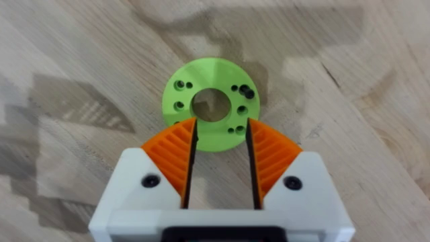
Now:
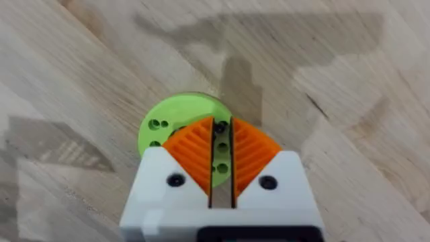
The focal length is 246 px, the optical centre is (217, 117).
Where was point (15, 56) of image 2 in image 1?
[42, 12]
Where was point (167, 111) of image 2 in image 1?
[192, 73]
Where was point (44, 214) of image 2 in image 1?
[63, 172]
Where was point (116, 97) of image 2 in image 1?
[141, 58]
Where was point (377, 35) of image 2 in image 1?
[391, 10]
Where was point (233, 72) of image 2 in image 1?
[255, 39]
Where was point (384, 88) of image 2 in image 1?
[393, 61]
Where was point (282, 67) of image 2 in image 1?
[302, 37]
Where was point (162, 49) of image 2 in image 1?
[189, 13]
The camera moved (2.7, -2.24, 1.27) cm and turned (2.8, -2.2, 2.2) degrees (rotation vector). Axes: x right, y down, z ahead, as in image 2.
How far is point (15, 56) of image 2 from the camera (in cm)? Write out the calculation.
Same point in image 1: (42, 12)
Lens distortion: small
Corrected for the turn = (42, 12) rotated by (-2.8, 2.2, -2.2) degrees = (55, 35)
Parallax in x = 55 - 15 = 40 px
Pixels from centre = 55 - 217 = -162 px
Depth = (focal length * move right - pixels from centre * move ahead) / parallax = (246 * 2.7 - (-162) * 1.27) / 40 = (664.2 - (-205.74)) / 40 = 869.94 / 40 = 21.7 cm
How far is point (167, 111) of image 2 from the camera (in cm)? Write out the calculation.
Same point in image 1: (192, 73)
Lens distortion: small
Corrected for the turn = (192, 73) rotated by (-2.8, 2.2, -2.2) degrees = (200, 86)
Parallax in x = 200 - 167 = 33 px
Pixels from centre = 200 - 217 = -17 px
Depth = (focal length * move right - pixels from centre * move ahead) / parallax = (246 * 2.7 - (-17) * 1.27) / 33 = (664.2 - (-21.59)) / 33 = 685.79 / 33 = 20.8 cm
